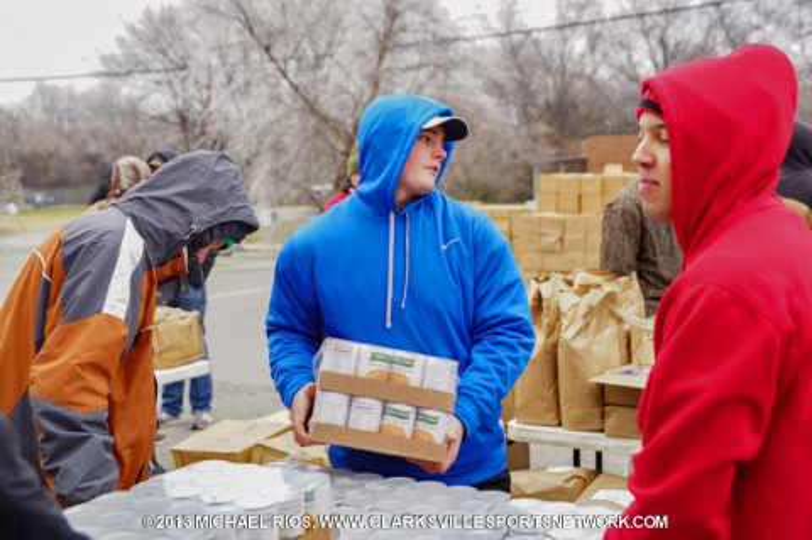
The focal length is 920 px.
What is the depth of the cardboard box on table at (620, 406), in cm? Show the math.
Opposite edges: (624, 365), (624, 438)
True span: about 29.4 cm
Span in pixels = 438 - 365 = 73 px
Distance = focal length * true span / span in pixels = 920 * 29.4 / 73 = 370.5 cm
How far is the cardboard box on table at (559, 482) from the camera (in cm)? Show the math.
Opposite edges: (510, 477), (595, 477)
True span: about 37.1 cm
Span in pixels = 595 - 510 = 85 px
Distance = focal length * true span / span in pixels = 920 * 37.1 / 85 = 401.6 cm
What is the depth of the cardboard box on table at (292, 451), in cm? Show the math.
Opposite edges: (252, 449), (327, 454)
True span: about 35.7 cm
Span in pixels = sqrt((327 - 252)^2 + (454 - 449)^2) = 75 px
Distance = focal length * true span / span in pixels = 920 * 35.7 / 75 = 437.9 cm
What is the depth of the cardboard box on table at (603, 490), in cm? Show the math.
Opposite edges: (579, 496), (630, 501)
True span: about 20.5 cm
Span in pixels = sqrt((630 - 579)^2 + (501 - 496)^2) = 51 px
Distance = focal length * true span / span in pixels = 920 * 20.5 / 51 = 369.8 cm
